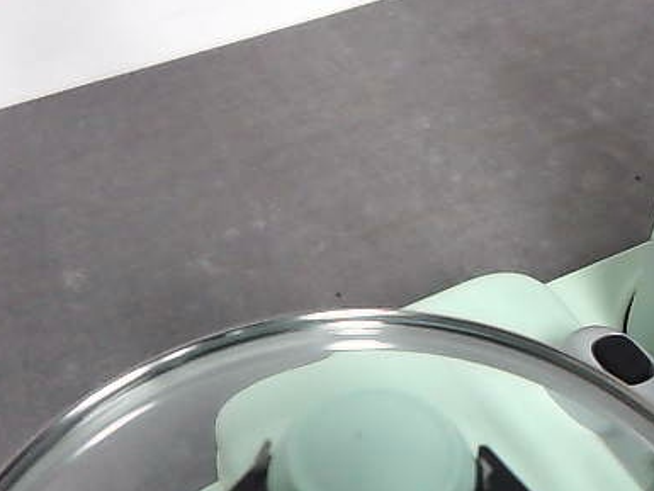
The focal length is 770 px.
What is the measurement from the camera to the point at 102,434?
16.3 cm

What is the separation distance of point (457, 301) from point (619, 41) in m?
0.386

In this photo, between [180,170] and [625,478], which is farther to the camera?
[180,170]

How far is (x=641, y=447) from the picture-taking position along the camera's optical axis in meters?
0.157

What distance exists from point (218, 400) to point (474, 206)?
1.186ft

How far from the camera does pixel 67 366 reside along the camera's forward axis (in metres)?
0.441

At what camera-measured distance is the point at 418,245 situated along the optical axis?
488 mm

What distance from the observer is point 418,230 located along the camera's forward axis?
496 mm

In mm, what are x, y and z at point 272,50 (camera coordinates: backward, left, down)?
(-646, 44, -159)

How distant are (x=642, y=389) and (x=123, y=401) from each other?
0.180 m

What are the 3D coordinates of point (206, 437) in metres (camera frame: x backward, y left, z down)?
(-0.169, 0.026, 0.042)

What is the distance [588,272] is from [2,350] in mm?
327

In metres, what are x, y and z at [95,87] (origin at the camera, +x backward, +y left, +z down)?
(-0.623, 0.179, -0.122)

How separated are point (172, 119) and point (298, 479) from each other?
51.5 cm

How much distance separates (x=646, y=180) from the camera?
20.24 inches

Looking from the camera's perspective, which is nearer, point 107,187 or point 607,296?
point 607,296

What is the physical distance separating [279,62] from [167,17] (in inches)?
3.56

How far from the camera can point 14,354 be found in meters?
0.449

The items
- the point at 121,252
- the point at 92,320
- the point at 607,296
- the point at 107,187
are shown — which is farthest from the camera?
the point at 107,187

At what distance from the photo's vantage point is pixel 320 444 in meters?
0.108

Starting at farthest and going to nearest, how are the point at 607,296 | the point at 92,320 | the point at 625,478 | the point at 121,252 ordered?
the point at 121,252 > the point at 92,320 > the point at 607,296 > the point at 625,478

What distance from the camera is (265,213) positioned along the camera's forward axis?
0.516 meters
